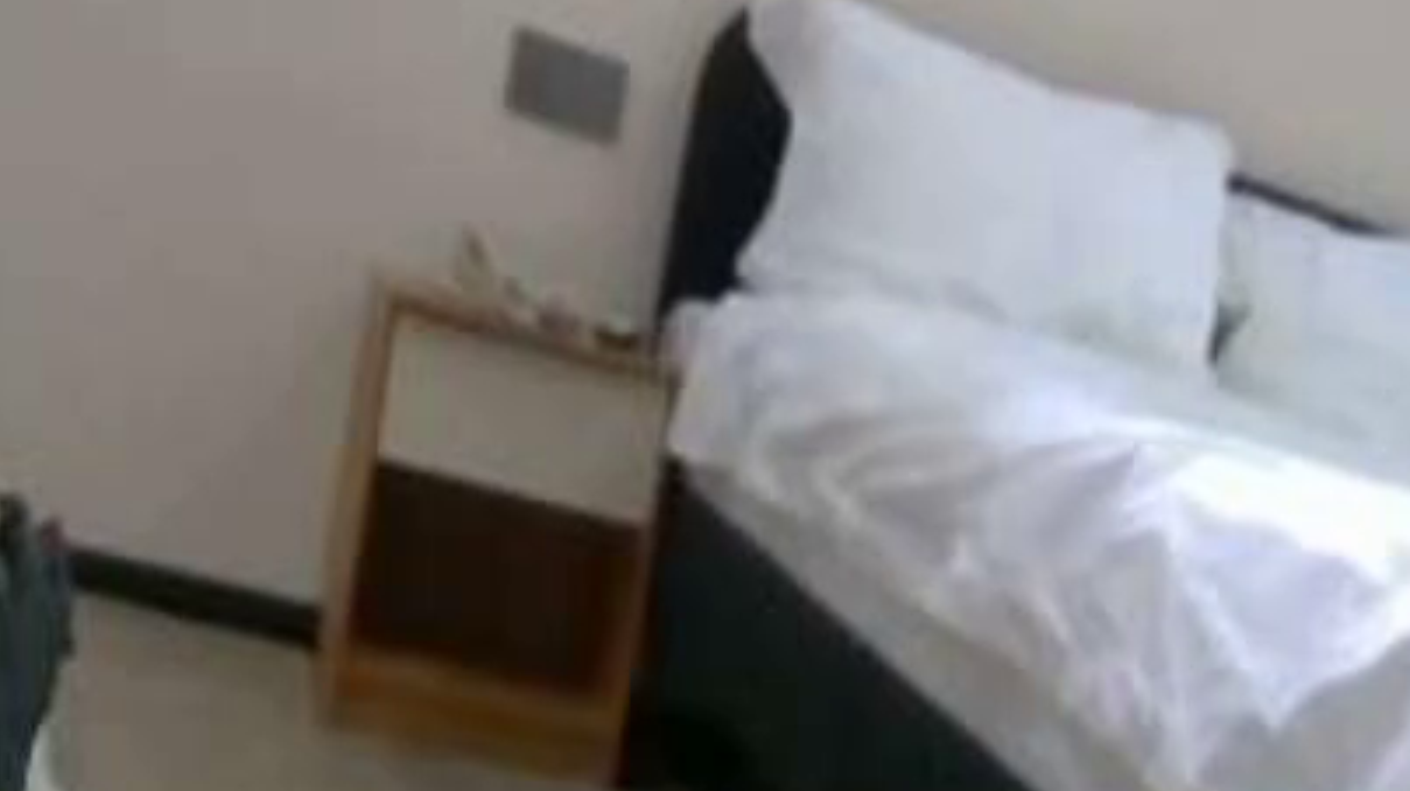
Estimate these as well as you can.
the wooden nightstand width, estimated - 42 cm
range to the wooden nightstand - 223 cm
